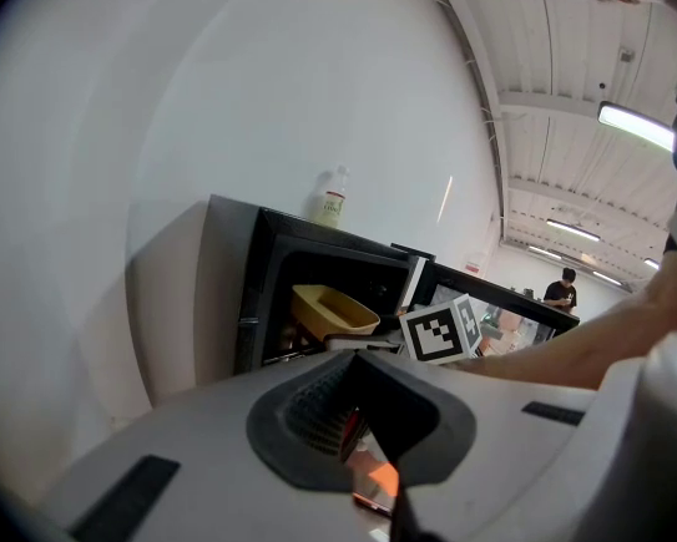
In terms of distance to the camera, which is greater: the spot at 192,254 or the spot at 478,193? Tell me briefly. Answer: It's the spot at 478,193.
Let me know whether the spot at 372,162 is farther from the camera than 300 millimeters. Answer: yes
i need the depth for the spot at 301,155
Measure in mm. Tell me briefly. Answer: The spot at 301,155 sits about 490 millimeters away.
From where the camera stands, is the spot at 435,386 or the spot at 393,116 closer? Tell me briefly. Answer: Looks like the spot at 435,386.
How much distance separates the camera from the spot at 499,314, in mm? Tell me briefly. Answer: 333 millimeters from the camera.
